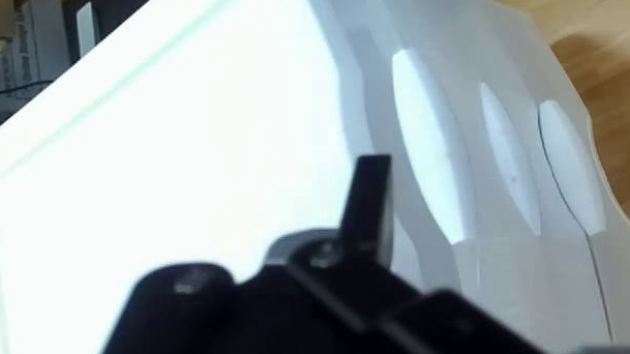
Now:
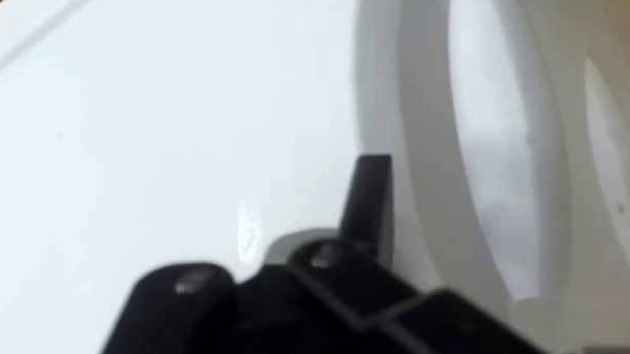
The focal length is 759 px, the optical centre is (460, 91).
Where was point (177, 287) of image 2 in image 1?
on the gripper
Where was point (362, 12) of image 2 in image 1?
[337, 90]
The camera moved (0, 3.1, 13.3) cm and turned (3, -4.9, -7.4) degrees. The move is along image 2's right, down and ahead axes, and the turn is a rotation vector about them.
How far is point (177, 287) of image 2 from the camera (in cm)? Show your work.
In image 1: it moves with the camera, so can't triangulate
Depth: about 10.5 cm
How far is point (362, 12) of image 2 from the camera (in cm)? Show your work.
In image 1: (337, 90)
Lens distortion: small
Corrected for the turn = (337, 90) rotated by (-3, 4.9, 7.4) degrees = (401, 118)
Parallax in y = 118 - 12 = 106 px
Pixels from centre = 118 - 91 = 27 px
Depth = (focal length * move down - pixels from centre * move ahead) / parallax = (759 * 3.1 - 27 * 13.3) / 106 = (2352.9 - 359.1) / 106 = 1993.8 / 106 = 18.8 cm
